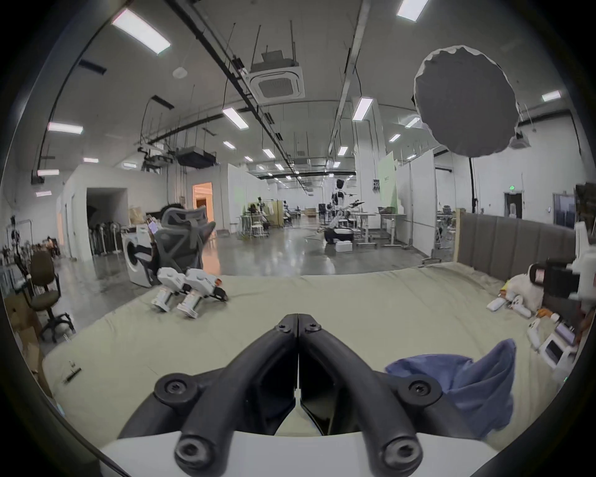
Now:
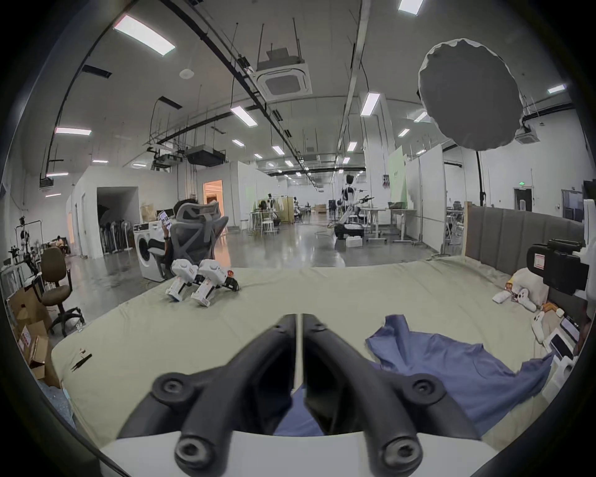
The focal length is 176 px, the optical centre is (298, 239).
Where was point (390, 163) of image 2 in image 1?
[380, 168]
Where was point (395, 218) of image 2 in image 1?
[385, 222]
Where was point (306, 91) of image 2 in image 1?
[299, 94]
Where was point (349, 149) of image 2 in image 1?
[340, 153]
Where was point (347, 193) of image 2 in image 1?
[337, 197]
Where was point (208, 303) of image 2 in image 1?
[196, 314]
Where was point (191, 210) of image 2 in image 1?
[177, 215]
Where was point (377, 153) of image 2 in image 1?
[368, 158]
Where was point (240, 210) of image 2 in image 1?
[229, 213]
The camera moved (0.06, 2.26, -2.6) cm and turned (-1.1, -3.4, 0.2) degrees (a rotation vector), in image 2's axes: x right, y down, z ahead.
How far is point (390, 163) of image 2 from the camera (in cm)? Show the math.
Match in image 1: (380, 168)
Lens distortion: too large to triangulate
Depth: about 386.1 cm
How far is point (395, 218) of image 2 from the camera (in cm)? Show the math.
Match in image 1: (385, 222)
Lens distortion: too large to triangulate
Depth: about 450.6 cm
